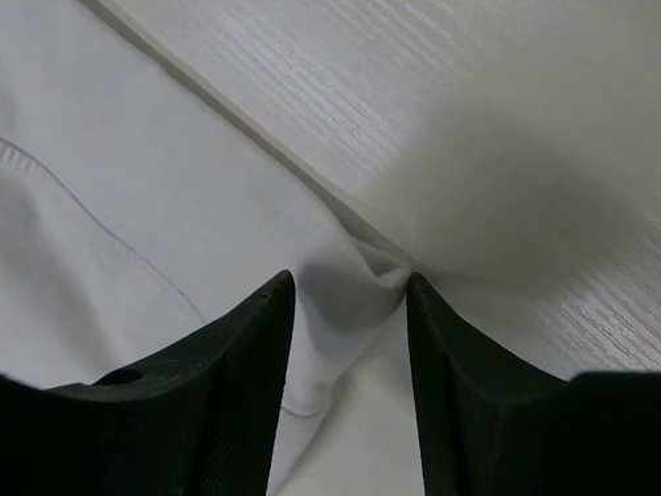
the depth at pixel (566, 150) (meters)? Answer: 0.114 metres
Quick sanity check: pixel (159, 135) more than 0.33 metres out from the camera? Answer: no
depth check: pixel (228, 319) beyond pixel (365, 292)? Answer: no
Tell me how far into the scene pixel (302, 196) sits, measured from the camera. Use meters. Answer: 0.153 metres
